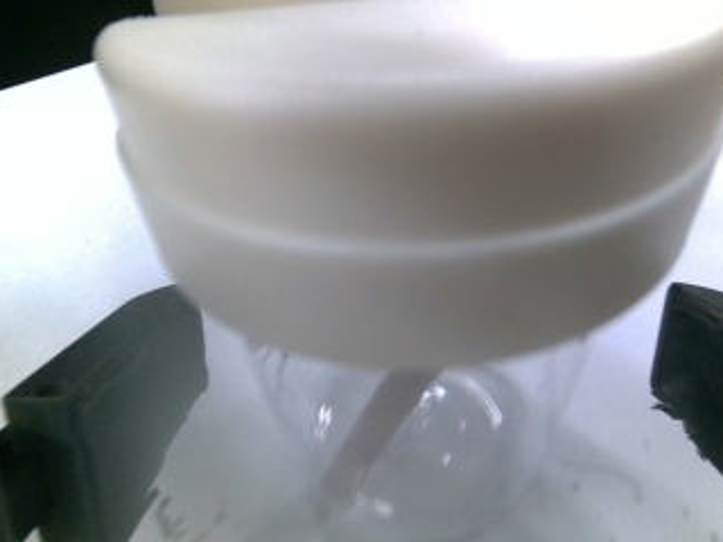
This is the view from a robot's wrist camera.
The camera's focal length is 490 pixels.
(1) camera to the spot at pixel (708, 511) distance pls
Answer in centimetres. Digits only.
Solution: 12.5
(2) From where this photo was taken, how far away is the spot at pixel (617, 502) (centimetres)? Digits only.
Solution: 12.8
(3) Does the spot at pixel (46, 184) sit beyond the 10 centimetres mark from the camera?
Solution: yes
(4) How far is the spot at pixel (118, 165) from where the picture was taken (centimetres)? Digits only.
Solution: 27.0
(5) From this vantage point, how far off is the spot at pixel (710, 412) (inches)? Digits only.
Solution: 3.0
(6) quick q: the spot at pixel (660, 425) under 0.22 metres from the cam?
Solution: yes
